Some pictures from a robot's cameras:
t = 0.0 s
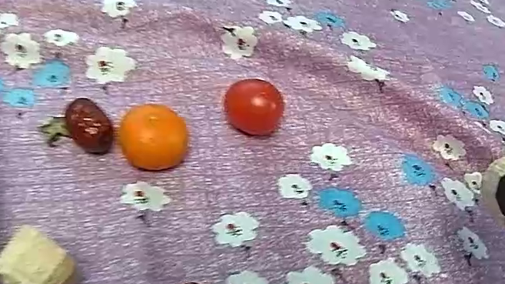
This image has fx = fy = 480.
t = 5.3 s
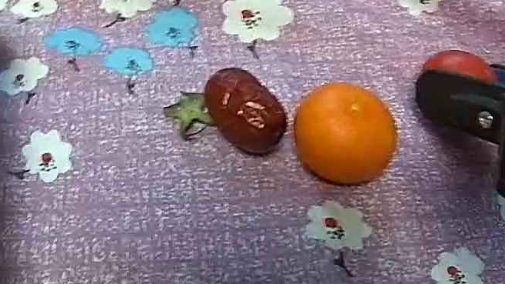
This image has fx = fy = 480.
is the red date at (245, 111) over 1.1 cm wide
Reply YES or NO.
YES
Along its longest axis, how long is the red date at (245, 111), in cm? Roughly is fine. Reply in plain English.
Judging from the image, the red date at (245, 111) is about 3 cm long.
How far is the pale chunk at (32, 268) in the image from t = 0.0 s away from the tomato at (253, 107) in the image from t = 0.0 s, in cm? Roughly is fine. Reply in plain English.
As the crow flies, the pale chunk at (32, 268) in the image from t = 0.0 s to the tomato at (253, 107) in the image from t = 0.0 s is 13 cm.
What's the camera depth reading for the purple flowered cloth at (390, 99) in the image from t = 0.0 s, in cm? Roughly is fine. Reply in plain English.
The image puts the purple flowered cloth at (390, 99) in the image from t = 0.0 s at a depth of 27 cm.
